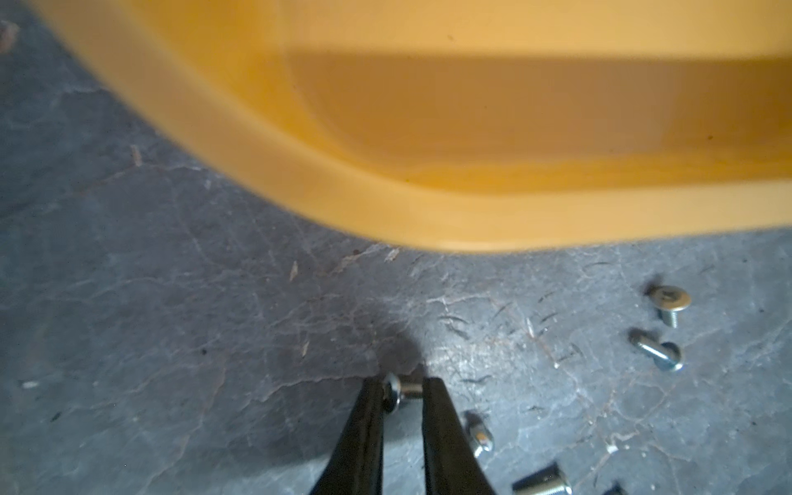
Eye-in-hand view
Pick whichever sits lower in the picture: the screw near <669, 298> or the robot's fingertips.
the robot's fingertips
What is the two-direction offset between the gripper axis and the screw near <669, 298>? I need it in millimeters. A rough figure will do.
right 106 mm / up 20 mm
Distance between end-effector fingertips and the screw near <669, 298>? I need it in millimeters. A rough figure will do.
111 mm
